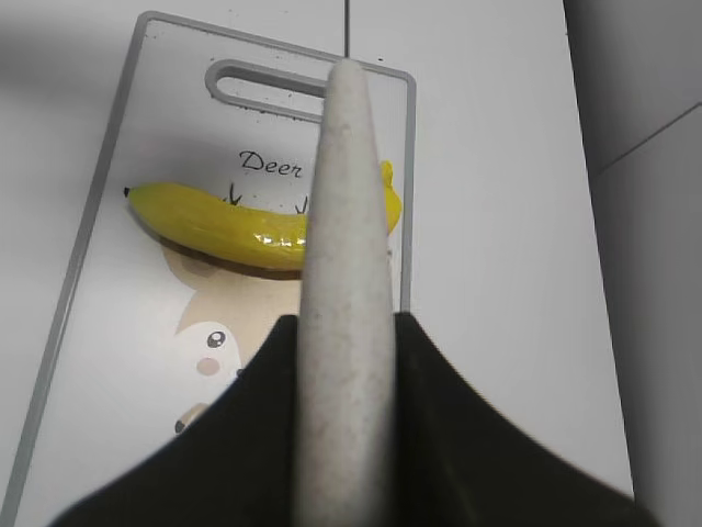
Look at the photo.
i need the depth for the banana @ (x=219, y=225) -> 13.3 inches.
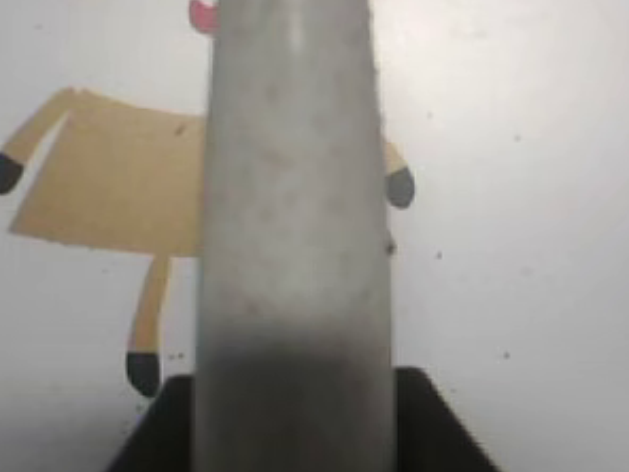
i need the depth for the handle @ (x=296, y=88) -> 3.6 inches.
